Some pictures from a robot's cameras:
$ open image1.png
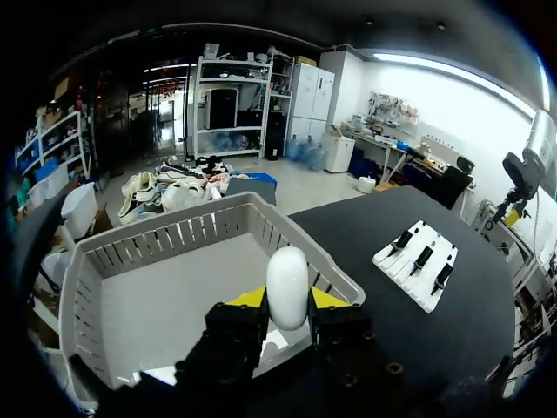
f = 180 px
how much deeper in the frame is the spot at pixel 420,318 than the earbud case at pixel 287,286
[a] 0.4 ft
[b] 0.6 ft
a
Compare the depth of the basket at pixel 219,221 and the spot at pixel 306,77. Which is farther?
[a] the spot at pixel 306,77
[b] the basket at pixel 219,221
a
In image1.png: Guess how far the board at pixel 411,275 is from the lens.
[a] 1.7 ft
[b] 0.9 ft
b
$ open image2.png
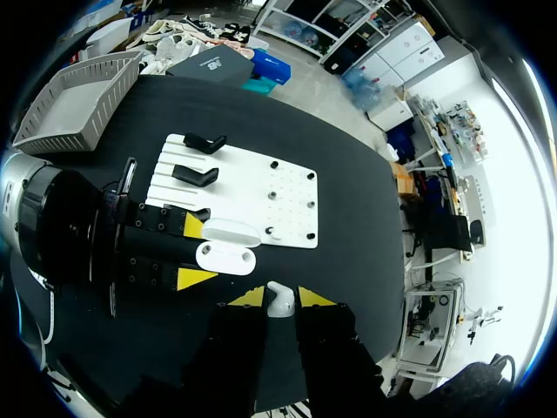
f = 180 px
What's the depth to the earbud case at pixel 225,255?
0.5 ft
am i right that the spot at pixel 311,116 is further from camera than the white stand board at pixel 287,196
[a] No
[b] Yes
b
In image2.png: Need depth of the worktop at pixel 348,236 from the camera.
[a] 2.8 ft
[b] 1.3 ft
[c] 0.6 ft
b
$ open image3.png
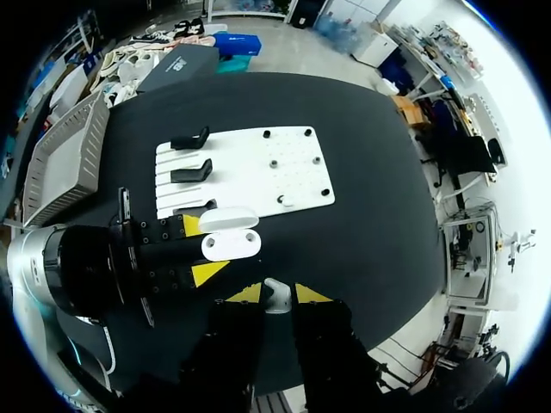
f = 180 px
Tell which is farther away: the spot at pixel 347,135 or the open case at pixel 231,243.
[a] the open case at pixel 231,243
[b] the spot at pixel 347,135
b
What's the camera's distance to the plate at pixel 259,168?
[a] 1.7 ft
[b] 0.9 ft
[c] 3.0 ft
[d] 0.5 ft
b
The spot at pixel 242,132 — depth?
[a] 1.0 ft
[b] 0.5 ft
a
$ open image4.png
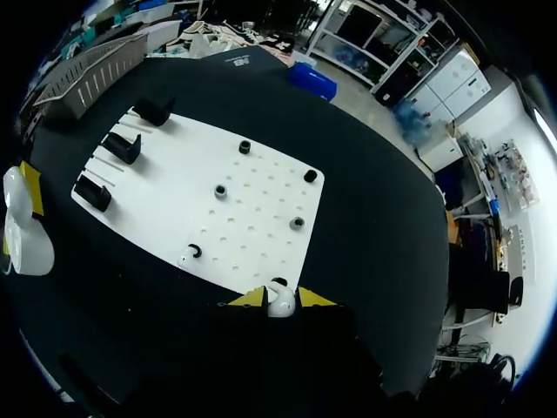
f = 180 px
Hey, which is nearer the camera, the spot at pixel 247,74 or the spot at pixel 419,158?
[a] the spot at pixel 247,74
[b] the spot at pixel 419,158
a
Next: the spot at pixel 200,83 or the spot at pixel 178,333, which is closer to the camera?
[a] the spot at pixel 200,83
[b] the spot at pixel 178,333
b
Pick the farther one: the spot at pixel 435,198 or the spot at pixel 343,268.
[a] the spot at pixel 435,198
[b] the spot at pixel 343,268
a
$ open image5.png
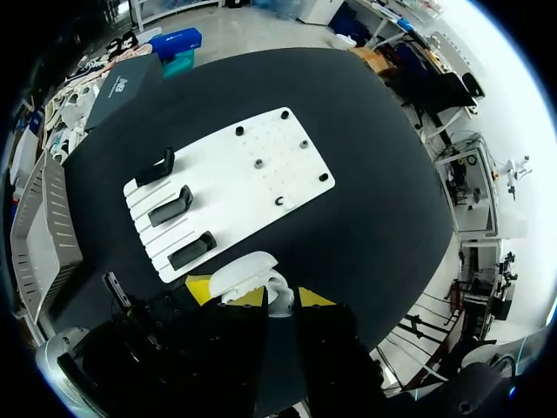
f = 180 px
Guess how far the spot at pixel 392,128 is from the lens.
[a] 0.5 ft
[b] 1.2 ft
b
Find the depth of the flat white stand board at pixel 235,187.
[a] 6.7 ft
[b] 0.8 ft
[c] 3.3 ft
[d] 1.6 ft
b
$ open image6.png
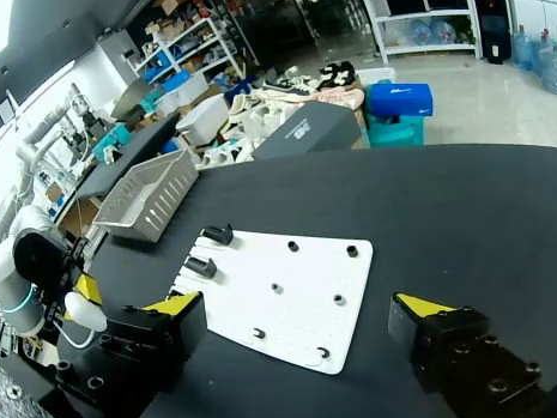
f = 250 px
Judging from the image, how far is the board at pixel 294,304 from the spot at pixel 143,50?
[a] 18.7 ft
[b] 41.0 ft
a
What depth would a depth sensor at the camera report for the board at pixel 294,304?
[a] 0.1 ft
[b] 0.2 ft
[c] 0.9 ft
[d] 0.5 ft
c
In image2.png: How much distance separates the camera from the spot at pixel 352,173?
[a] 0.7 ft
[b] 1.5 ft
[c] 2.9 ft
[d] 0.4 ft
b
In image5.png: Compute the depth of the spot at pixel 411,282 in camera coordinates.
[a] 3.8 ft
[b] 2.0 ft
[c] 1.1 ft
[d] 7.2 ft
c
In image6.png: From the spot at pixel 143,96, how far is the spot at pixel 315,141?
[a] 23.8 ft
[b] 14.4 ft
b
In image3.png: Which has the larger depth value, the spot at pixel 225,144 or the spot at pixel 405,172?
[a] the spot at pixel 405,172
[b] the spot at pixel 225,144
a
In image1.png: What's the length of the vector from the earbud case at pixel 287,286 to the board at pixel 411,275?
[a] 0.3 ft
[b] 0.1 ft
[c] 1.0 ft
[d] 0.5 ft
c
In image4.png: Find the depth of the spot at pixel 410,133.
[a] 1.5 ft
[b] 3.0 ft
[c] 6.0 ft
c
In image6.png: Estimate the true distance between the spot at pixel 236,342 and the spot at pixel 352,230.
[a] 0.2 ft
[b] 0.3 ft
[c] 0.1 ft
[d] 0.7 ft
d
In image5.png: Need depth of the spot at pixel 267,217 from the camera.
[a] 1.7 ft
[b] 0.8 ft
b
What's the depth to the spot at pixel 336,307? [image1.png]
0.3 ft
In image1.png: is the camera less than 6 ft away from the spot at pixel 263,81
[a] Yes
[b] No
b
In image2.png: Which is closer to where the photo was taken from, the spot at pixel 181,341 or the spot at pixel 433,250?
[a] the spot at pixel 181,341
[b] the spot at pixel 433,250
a
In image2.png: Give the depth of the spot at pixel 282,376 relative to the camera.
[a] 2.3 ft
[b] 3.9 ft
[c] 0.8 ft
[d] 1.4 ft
c
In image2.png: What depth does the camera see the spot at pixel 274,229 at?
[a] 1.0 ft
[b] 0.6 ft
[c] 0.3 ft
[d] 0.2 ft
a
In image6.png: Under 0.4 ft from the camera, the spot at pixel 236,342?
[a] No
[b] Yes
a
